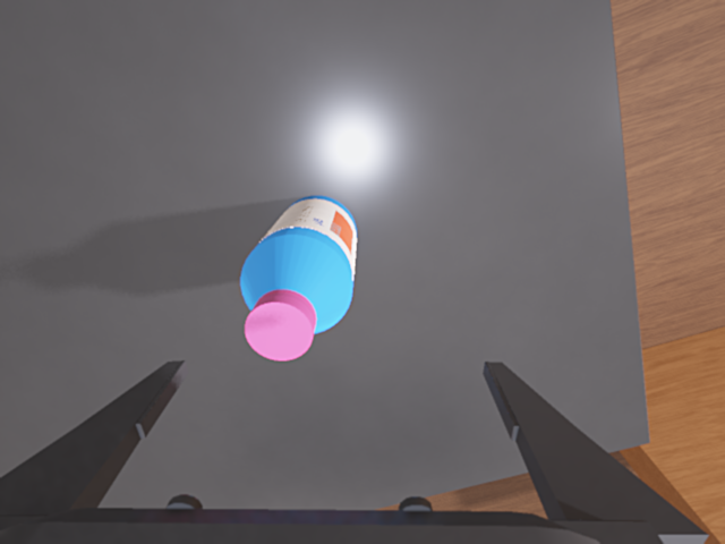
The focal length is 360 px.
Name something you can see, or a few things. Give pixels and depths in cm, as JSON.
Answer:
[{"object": "bottle", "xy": [299, 277], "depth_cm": 17.6}]

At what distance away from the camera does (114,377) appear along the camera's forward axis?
35.8 centimetres

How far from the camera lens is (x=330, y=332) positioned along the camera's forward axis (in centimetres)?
33.6

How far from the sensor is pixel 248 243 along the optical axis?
30.2 centimetres

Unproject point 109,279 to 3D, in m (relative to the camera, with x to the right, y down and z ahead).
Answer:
(-0.221, 0.006, 0.316)

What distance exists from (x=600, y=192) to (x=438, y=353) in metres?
0.19

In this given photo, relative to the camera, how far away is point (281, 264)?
0.18 meters

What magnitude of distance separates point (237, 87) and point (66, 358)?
305 millimetres

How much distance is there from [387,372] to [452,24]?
287mm

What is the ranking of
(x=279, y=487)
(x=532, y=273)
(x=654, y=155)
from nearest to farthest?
1. (x=532, y=273)
2. (x=279, y=487)
3. (x=654, y=155)

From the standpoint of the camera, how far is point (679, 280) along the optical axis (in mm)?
1344

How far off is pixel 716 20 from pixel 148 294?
1.57m

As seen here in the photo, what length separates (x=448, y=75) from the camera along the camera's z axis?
0.25m

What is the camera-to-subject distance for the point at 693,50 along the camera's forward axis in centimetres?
105.6

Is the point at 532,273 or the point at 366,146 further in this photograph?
the point at 532,273

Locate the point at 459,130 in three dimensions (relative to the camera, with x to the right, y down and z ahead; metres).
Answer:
(0.071, -0.104, 0.267)

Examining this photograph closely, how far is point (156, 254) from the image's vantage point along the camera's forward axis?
0.31 metres
